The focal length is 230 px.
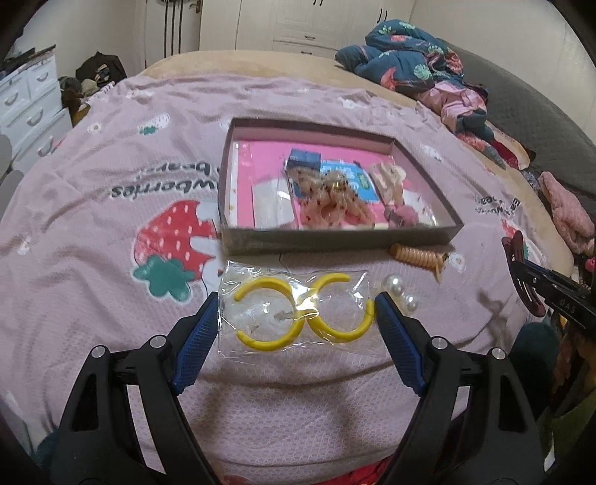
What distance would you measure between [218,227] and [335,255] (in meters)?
0.123

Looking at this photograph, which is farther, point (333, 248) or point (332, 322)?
point (333, 248)

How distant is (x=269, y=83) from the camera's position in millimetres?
518

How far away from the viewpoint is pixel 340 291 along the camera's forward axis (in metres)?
0.117

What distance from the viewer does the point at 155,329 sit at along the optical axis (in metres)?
0.143

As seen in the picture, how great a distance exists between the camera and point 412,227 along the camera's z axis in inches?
8.89

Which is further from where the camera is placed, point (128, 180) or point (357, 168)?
point (357, 168)

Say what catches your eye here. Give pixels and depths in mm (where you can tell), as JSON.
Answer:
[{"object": "tan spiral clip", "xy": [417, 256], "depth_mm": 235}, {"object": "shallow grey box", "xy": [335, 239], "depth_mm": 211}, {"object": "pearl clip", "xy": [400, 291], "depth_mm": 184}, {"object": "maroon clip", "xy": [522, 284]}]

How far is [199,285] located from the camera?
177 millimetres

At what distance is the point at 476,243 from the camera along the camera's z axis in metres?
0.289

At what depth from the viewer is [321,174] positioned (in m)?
0.268

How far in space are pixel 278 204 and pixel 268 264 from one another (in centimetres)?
6.3

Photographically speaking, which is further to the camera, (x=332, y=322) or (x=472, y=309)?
(x=472, y=309)

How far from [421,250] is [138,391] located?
31.0cm

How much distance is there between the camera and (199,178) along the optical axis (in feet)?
0.838

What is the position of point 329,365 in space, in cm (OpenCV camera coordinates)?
(2.5, 9.9, 15.8)

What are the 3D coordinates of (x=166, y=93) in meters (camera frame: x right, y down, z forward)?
(-0.328, -0.362, 0.419)

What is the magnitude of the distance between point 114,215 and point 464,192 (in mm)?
586
